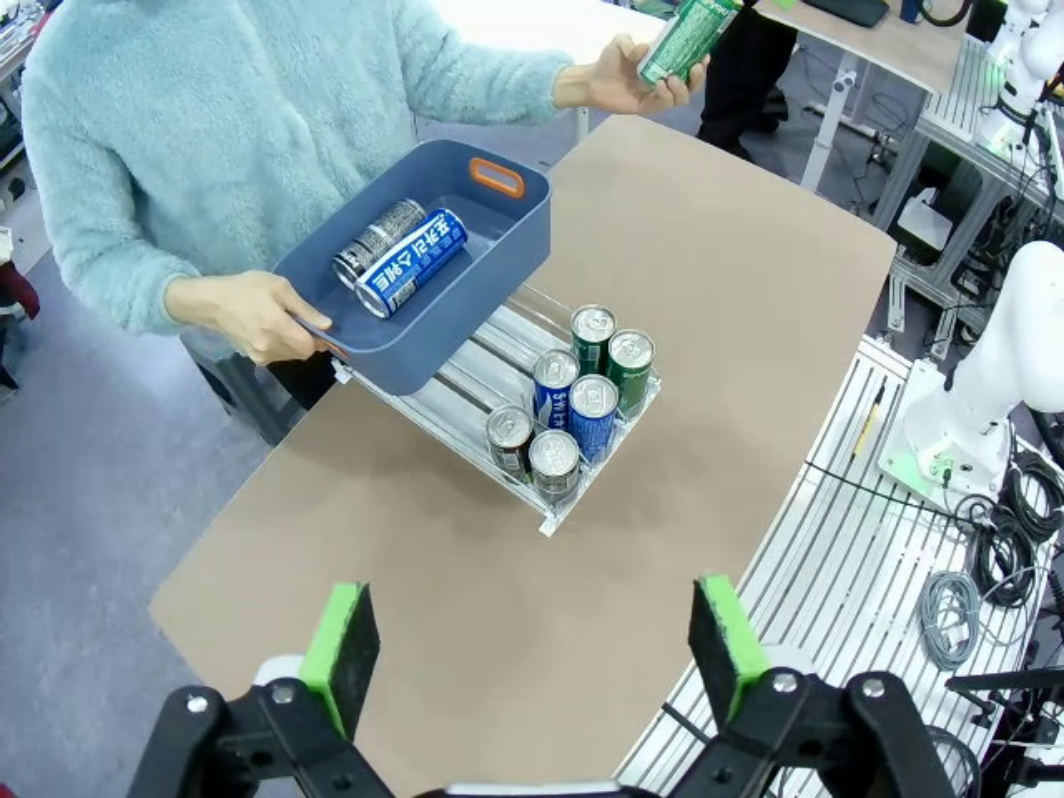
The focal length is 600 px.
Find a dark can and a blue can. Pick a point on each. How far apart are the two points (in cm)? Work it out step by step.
Dark can: pixel (556, 373), depth ≈ 64.2 cm
Blue can: pixel (419, 256), depth ≈ 61.6 cm
Gap in the image plane ≈ 19.1 cm
Depth gap = 64.2 - 61.6 = 2.6 cm
Total distance = √(gap in the image plane² + depth gap²) = √(19.1² + 2.6²) = 19.3 cm
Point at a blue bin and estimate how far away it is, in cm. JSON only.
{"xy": [501, 198], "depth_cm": 68.0}
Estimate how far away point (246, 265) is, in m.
0.69
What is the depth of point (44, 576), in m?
1.54
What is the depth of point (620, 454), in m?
0.75
